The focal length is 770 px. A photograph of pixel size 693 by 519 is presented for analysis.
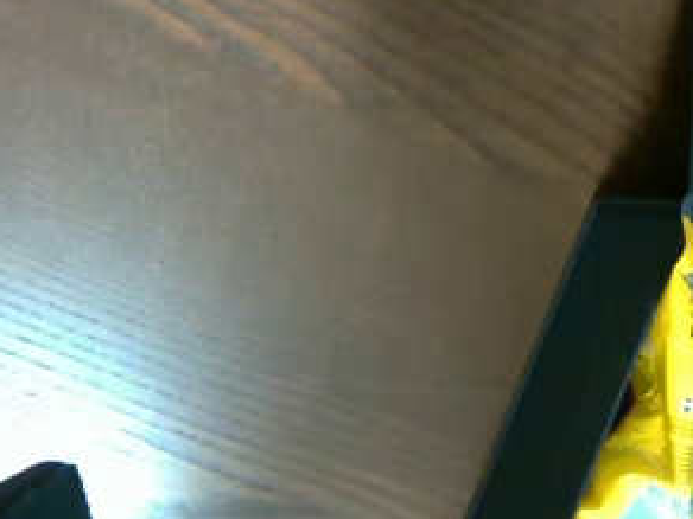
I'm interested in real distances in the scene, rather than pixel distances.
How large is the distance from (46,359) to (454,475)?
19.6 centimetres

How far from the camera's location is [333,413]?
1.216 feet

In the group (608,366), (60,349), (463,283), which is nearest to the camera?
(608,366)

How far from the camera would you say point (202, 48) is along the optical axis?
13.48 inches

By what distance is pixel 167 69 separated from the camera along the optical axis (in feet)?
1.119

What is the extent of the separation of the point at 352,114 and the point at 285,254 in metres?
0.071

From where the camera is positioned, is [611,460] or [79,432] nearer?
[611,460]

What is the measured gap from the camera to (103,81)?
33.8 cm

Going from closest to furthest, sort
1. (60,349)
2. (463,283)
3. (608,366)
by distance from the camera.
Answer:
(608,366)
(60,349)
(463,283)

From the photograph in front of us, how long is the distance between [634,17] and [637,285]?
147mm

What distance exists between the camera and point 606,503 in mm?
313

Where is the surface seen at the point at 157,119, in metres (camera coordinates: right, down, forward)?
(-0.080, -0.061, 0.343)

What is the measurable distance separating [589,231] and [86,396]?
0.246 m

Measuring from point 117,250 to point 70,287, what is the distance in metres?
0.025

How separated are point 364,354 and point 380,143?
0.100 m

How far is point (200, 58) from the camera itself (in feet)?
1.124

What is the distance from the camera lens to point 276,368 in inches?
14.32

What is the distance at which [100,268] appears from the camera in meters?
0.347

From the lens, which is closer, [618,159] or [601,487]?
[601,487]

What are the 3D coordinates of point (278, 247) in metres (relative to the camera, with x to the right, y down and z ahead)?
(-0.029, -0.006, 0.357)

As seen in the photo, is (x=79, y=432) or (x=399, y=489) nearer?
(x=79, y=432)

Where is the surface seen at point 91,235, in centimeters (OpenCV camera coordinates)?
(-10.8, -1.1, 34.4)

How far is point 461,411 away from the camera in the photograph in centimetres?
38.0
